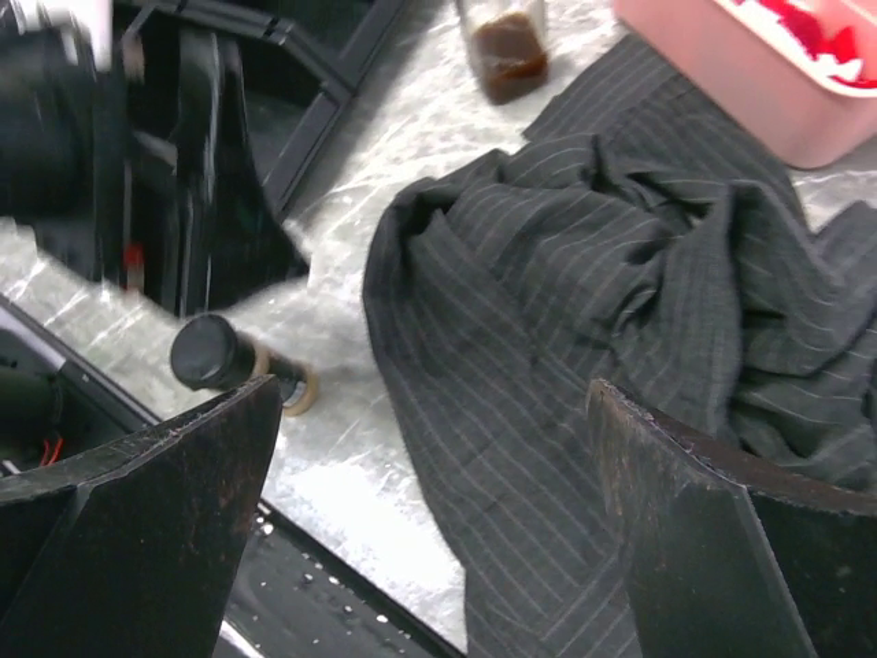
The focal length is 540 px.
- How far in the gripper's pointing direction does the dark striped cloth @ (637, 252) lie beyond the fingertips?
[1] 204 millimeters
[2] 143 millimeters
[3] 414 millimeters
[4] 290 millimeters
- [2] 143 millimeters
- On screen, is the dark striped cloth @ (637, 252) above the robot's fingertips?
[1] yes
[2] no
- [1] yes
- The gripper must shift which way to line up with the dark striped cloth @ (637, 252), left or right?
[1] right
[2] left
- [1] right
